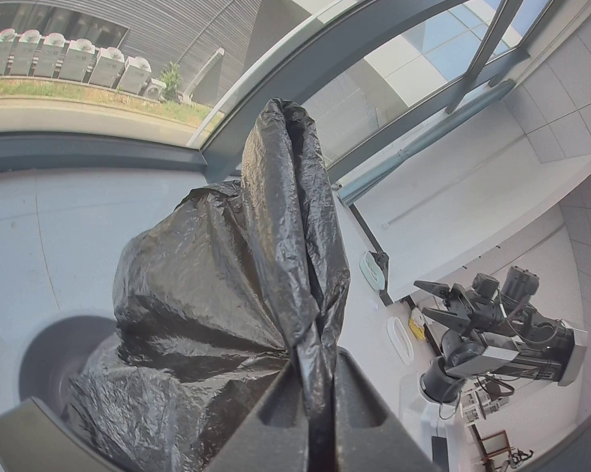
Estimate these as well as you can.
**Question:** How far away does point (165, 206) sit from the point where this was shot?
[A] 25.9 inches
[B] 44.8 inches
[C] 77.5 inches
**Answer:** A

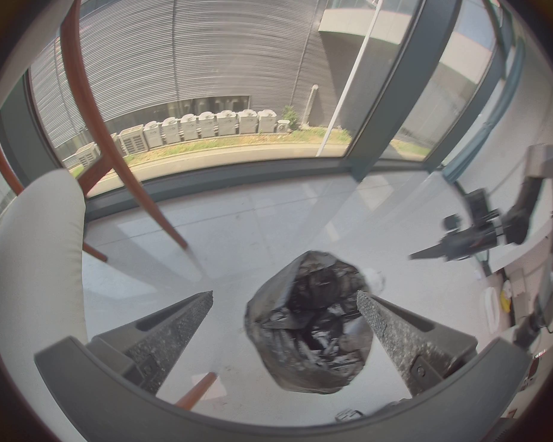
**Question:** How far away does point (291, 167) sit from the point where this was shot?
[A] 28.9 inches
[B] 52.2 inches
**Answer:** A

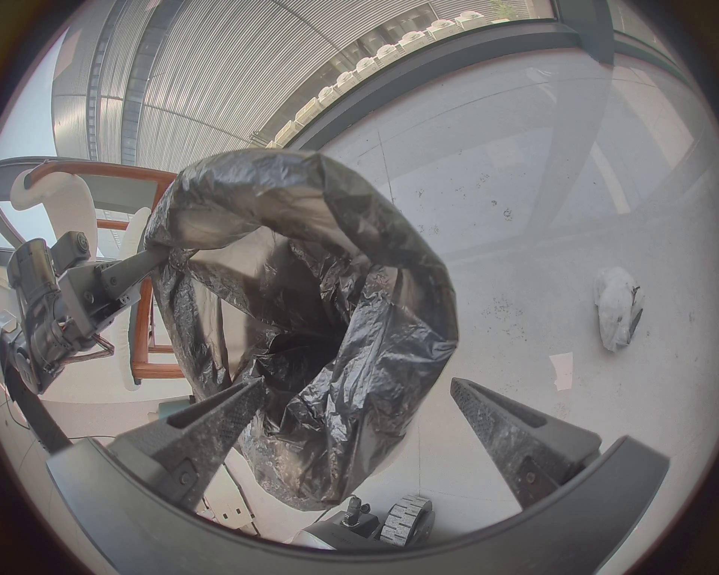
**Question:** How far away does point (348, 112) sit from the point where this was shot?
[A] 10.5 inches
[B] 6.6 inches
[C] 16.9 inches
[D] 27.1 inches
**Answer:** C

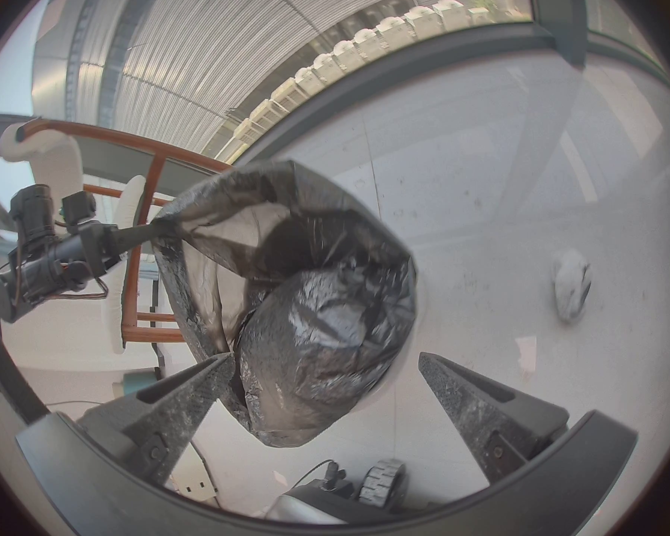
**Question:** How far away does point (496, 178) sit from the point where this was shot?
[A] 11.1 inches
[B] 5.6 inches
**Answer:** A

